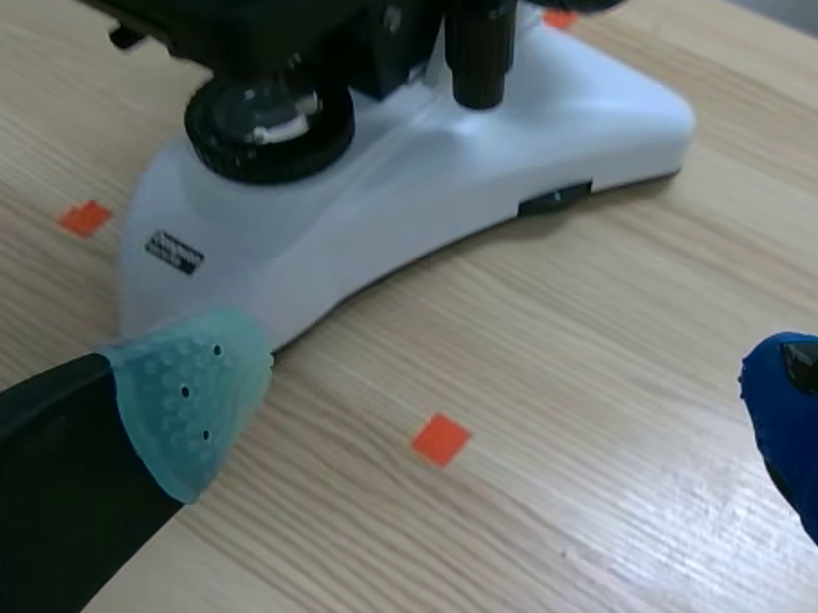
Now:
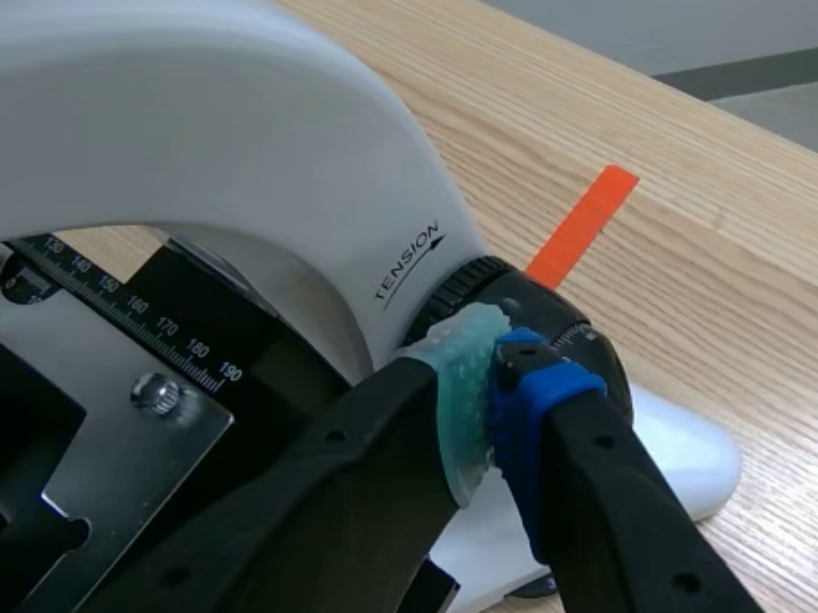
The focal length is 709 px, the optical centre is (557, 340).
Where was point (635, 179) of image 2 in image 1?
out of view
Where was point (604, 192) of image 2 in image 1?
hidden
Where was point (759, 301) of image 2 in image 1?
[689, 73]
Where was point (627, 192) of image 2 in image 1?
hidden
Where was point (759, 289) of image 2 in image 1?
[688, 66]
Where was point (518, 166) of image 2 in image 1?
out of view
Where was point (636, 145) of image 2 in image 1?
out of view
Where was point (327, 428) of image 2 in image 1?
on the gripper
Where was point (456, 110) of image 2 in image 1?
out of view
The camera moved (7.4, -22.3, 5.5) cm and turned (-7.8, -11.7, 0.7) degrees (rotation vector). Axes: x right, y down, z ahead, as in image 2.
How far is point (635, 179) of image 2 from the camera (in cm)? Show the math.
Match in image 1: out of view, so can't triangulate
Depth ≈ 40.1 cm
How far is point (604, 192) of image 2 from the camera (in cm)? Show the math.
Match in image 1: hidden, so can't triangulate
Depth ≈ 39.8 cm
